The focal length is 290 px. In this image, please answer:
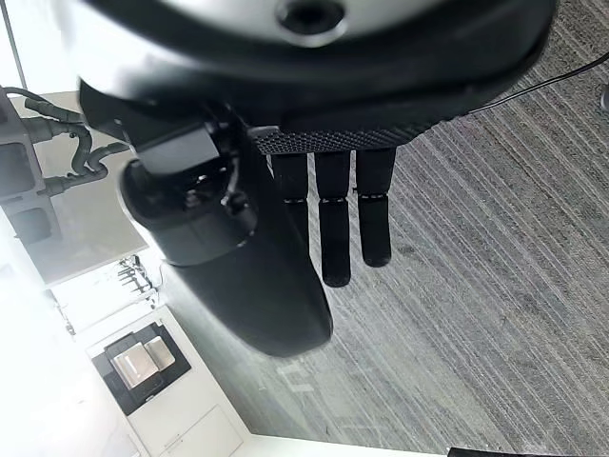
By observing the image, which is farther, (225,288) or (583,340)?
(583,340)

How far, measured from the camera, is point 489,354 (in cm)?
82.2

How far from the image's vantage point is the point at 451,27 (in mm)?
41

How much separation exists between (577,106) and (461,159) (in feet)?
0.70

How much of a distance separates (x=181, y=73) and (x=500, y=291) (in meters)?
0.88

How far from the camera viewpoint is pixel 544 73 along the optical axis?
536 millimetres

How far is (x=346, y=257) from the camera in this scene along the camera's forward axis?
5.70 inches

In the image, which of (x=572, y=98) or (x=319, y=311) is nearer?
(x=319, y=311)

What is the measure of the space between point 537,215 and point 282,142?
2.453ft

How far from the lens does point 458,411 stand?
990 millimetres

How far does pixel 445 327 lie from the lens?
89.4 centimetres

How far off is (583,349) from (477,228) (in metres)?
0.35

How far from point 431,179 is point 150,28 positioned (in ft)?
2.62

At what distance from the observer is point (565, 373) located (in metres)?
0.69

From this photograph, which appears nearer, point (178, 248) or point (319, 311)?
point (178, 248)

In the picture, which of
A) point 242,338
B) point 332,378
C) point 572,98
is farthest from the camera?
point 332,378

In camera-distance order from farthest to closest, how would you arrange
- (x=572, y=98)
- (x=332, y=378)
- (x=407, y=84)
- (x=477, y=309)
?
(x=332, y=378), (x=477, y=309), (x=572, y=98), (x=407, y=84)

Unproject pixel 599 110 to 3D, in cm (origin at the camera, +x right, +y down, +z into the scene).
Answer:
(52.7, -22.6, 50.3)

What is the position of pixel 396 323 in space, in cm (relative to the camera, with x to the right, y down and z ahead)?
(33.9, 30.9, 104.6)

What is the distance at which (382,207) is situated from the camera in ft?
0.48

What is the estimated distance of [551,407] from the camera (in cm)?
74.8

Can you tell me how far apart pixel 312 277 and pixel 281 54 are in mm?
56

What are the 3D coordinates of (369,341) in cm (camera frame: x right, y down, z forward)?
(27.8, 43.1, 120.3)
